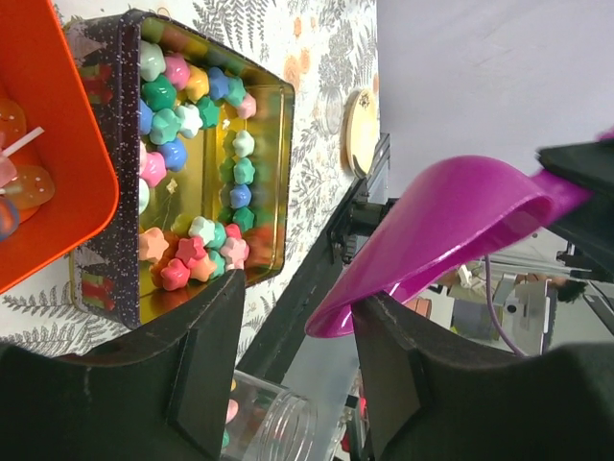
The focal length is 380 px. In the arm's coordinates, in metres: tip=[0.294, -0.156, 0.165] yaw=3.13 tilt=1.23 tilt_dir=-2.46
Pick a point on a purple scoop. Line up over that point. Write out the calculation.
Purple scoop: pixel (470, 206)
Spot straight below the gripper: (113, 248)
Gap right in the picture ≈ 0.016 m
Gap up in the picture ≈ 0.030 m
Picture right, in the arm's axes = (cos(yaw), sin(yaw)) = (cos(3.13), sin(3.13)) = (-1.000, 0.012)
Picture up, in the arm's axes = (-sin(yaw), cos(yaw)) = (-0.012, -1.000)
Move = gap right × picture right + gap up × picture up = 0.016 × (-1.000, 0.012) + 0.030 × (-0.012, -1.000) = (-0.016, -0.030) m
Goal = tip + move = (0.294, -0.156) + (-0.016, -0.030) = (0.278, -0.186) m
Distance to move = √((-0.016)² + (-0.030)²) = 0.034 m
Lined up before moving (within 0.02 m)? 0.034 ≥ 0.02, so no
